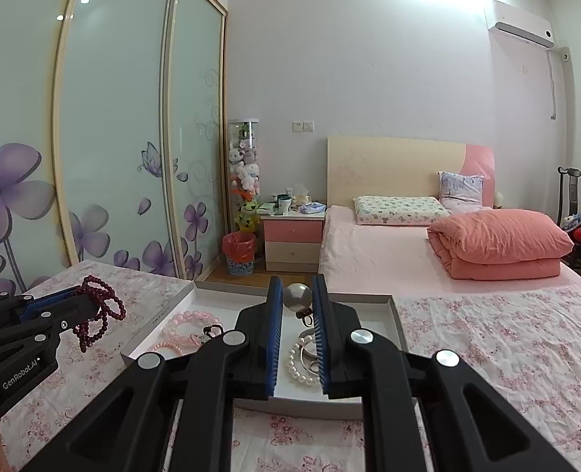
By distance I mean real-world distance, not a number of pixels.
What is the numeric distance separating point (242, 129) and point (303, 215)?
83.3 cm

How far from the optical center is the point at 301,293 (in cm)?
12.4

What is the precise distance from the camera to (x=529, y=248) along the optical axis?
2.924 feet

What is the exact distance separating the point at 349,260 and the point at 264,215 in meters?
0.92

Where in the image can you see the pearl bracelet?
(300, 365)

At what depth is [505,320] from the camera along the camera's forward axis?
0.34 metres

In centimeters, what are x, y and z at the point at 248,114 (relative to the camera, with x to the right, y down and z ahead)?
(-35.9, -101.3, 217.1)

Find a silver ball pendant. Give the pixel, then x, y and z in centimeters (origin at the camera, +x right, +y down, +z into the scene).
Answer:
[297, 298], at (0.3, 2.8, 12.3)

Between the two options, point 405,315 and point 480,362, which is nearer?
point 480,362

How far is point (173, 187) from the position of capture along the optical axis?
5.172 ft

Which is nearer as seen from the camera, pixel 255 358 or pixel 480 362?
pixel 255 358

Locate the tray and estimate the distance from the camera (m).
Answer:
(382, 300), 0.401 m

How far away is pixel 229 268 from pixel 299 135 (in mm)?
1197

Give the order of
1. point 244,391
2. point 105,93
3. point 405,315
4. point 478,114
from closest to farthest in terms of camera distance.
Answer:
1. point 244,391
2. point 405,315
3. point 105,93
4. point 478,114

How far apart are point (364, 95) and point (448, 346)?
2.13 metres

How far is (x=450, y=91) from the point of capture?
1.83m

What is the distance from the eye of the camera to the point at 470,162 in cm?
190.9

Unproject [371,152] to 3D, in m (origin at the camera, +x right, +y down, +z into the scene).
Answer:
(0.637, -0.650, 2.050)

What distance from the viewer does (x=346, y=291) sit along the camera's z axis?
1.06m

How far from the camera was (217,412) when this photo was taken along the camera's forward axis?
50 millimetres
